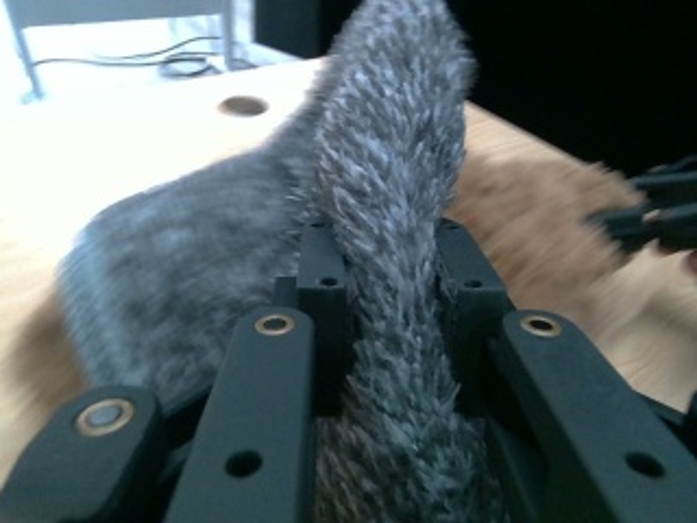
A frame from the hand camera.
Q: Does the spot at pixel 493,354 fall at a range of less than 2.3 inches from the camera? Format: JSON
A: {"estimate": false}
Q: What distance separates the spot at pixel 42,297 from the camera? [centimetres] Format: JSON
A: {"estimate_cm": 27.9}
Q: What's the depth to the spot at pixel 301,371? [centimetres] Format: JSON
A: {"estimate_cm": 6.6}
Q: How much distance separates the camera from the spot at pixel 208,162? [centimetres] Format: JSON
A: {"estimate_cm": 41.1}
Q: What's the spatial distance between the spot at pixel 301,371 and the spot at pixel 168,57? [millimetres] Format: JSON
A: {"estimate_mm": 2322}
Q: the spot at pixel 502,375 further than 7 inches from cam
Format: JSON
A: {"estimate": false}
